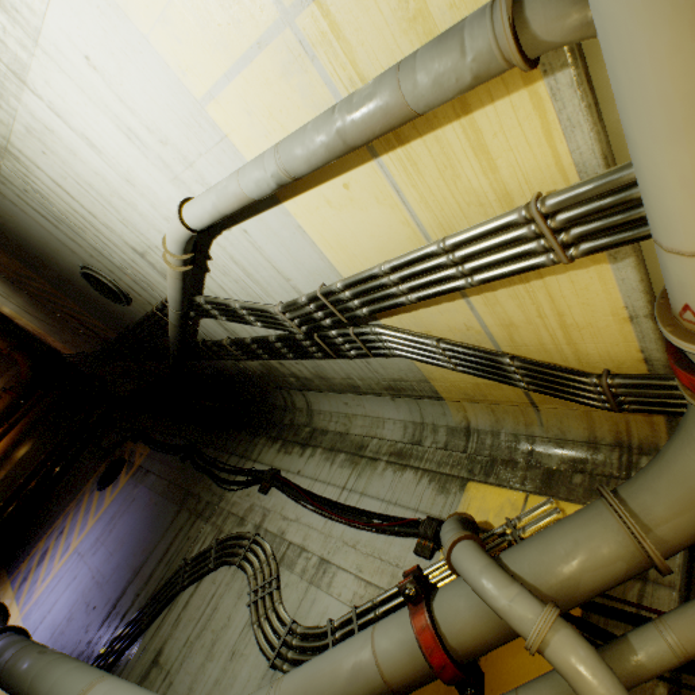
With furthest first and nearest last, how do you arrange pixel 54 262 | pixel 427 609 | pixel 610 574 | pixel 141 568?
pixel 54 262 > pixel 141 568 > pixel 427 609 > pixel 610 574

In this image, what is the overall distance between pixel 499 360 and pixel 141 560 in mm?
6860

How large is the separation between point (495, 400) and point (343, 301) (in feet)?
6.01

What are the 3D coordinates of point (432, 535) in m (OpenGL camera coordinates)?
(0.84, -1.83, -4.12)

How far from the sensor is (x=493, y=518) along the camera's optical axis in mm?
3957

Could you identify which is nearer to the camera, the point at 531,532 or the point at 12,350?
the point at 531,532

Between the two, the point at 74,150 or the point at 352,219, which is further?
the point at 74,150

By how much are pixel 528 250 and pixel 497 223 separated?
0.80 feet

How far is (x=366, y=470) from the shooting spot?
542 cm

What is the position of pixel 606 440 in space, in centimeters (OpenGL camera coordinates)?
(230, -82, -363)

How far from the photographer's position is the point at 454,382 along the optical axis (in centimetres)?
437

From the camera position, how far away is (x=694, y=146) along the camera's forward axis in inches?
51.3

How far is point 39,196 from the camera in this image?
566cm

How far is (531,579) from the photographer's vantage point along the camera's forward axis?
9.07 ft

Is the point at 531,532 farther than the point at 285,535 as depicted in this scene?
No

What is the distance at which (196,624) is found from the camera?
5.51m

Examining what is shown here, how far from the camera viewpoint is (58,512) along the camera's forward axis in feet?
36.1

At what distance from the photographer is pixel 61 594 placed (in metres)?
8.18

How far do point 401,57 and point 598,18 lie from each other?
1062 millimetres

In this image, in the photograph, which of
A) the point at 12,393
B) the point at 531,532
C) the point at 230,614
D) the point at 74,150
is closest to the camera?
the point at 531,532

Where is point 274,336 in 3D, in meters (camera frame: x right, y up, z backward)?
(-0.87, 0.13, -5.43)

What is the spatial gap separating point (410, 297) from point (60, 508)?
11.7 metres

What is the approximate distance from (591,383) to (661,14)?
101 inches
